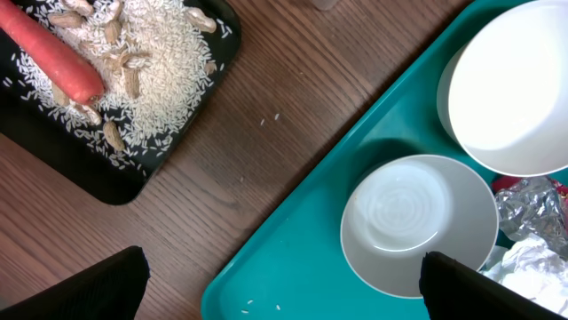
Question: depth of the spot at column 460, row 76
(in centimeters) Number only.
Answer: 19.9

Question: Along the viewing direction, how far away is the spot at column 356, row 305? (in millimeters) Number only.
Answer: 292

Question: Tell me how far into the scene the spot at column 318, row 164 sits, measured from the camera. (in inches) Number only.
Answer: 10.4

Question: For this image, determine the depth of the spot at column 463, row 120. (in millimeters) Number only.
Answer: 211

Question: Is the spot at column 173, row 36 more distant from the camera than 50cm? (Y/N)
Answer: N

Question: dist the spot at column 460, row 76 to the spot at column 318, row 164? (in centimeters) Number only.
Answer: 12.8

